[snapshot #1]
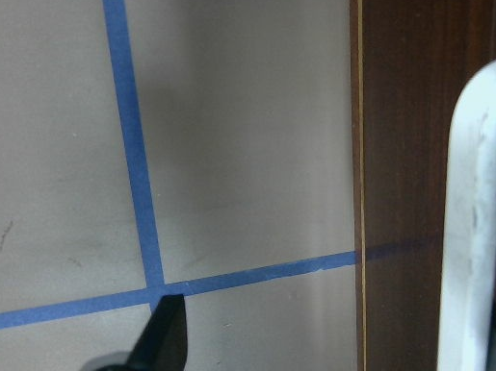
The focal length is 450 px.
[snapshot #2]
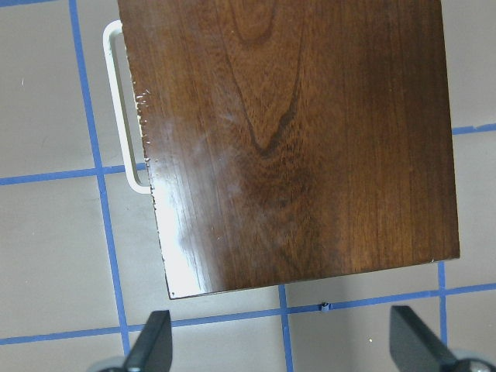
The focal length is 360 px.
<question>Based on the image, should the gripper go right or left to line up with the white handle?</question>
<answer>Left.</answer>
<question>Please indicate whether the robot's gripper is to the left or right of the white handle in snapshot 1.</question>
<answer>Left.</answer>
